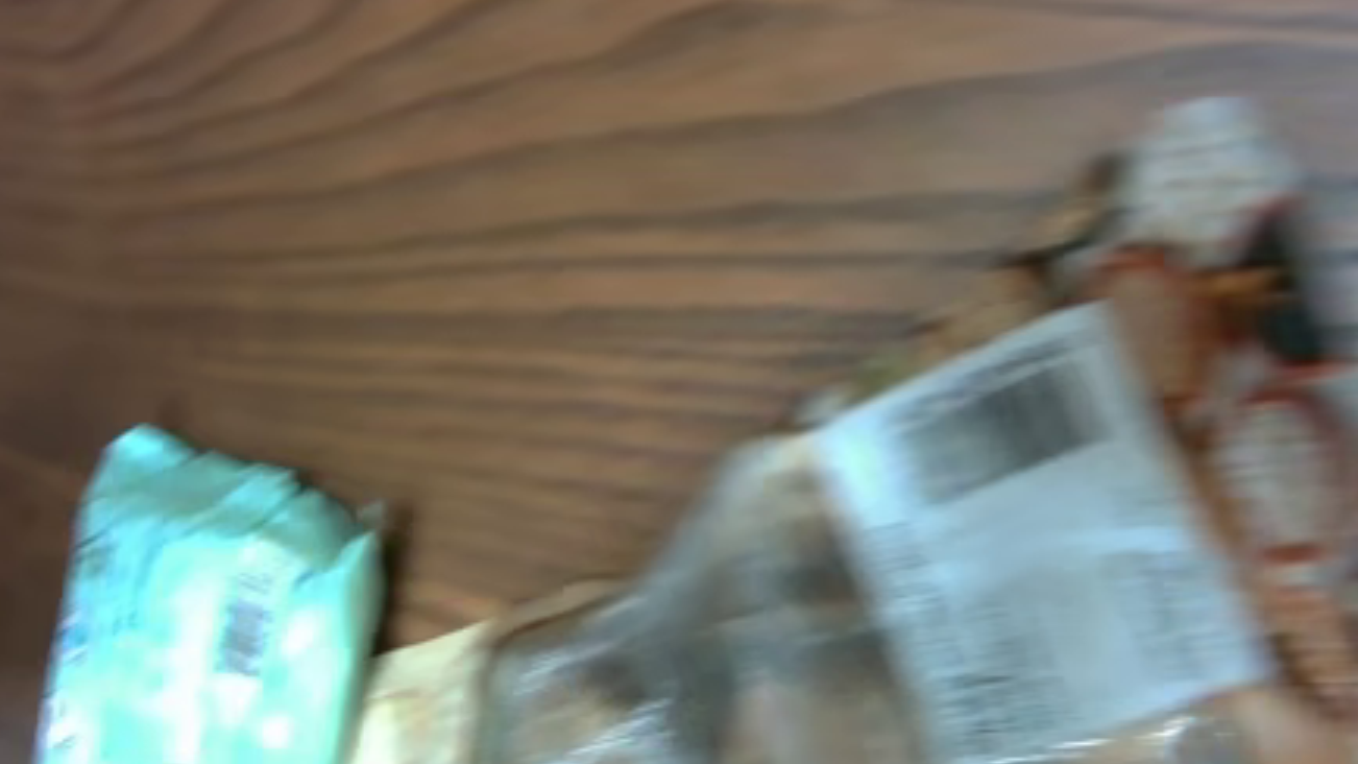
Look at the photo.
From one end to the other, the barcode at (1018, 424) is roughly 2.4cm.
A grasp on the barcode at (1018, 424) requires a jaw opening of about 1.1cm.
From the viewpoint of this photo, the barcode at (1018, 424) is 12.7cm away.
